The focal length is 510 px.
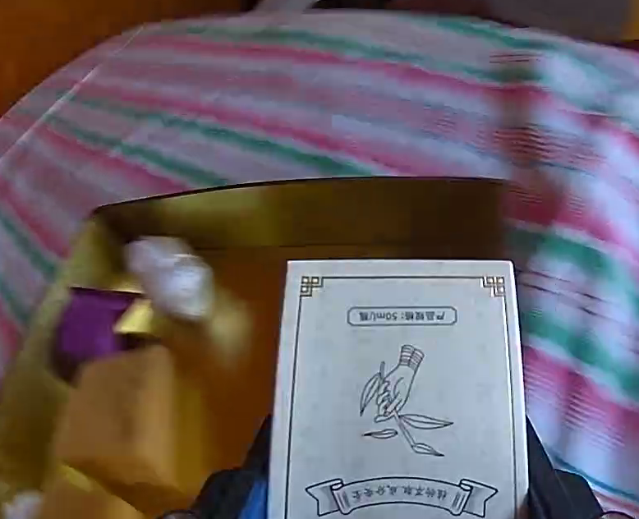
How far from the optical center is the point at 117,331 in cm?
28.9

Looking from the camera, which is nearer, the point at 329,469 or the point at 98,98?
the point at 329,469

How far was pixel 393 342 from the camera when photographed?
4.19 inches

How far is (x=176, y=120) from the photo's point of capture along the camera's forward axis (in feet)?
1.51

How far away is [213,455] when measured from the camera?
0.789 ft

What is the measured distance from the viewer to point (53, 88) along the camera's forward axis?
69.0 cm

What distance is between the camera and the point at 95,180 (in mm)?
450

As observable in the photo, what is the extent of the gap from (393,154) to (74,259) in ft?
0.74

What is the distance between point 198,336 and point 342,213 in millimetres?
110

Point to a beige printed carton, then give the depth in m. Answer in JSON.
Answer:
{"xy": [397, 377], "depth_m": 0.102}

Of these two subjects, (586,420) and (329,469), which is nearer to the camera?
(329,469)

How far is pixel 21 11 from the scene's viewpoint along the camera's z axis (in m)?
0.73

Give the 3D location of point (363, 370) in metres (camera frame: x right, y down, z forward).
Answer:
(0.009, 0.024, 0.105)

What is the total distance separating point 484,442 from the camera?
0.300 ft

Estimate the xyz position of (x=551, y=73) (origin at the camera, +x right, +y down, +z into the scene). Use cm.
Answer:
(16.0, -13.6, 31.6)

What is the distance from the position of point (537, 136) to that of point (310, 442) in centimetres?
25.3

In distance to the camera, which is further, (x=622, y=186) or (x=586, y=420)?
(x=622, y=186)

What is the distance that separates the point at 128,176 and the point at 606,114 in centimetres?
38.7
